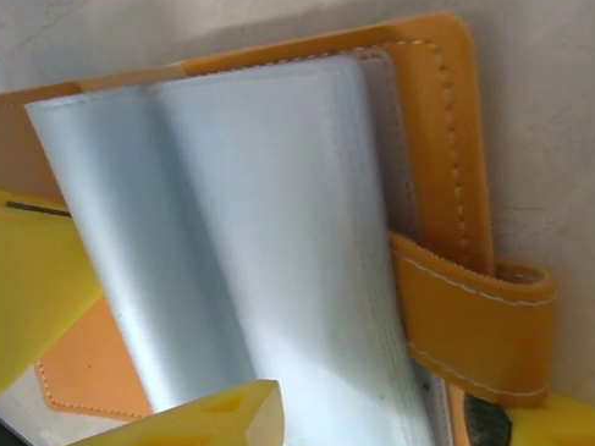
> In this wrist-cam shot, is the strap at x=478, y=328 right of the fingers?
yes
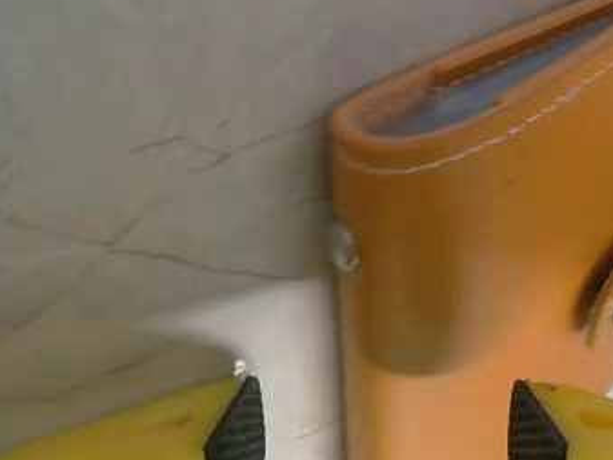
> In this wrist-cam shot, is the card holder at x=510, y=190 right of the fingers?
yes
